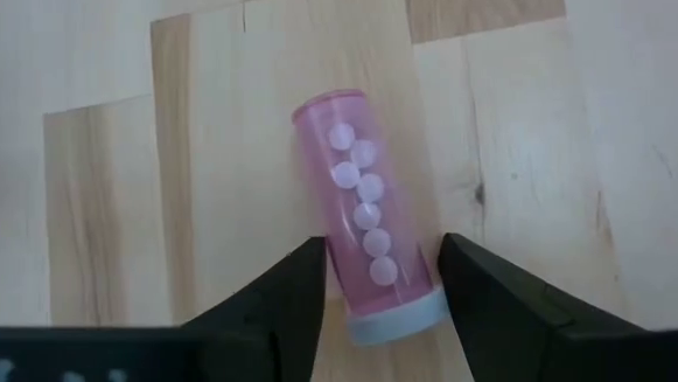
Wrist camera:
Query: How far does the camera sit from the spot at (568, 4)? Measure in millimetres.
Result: Looks like 104 mm.
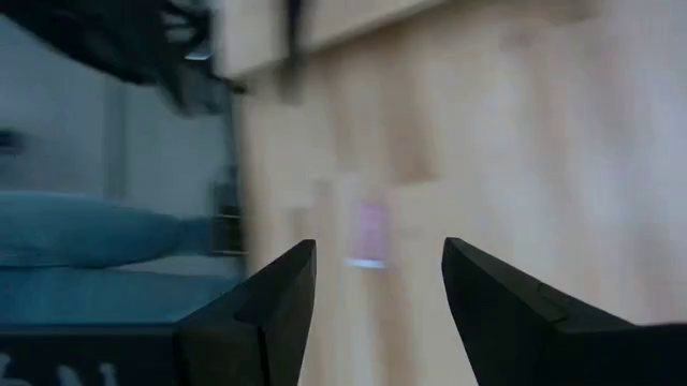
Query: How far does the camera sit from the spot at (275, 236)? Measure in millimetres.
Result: Looks like 404 mm.
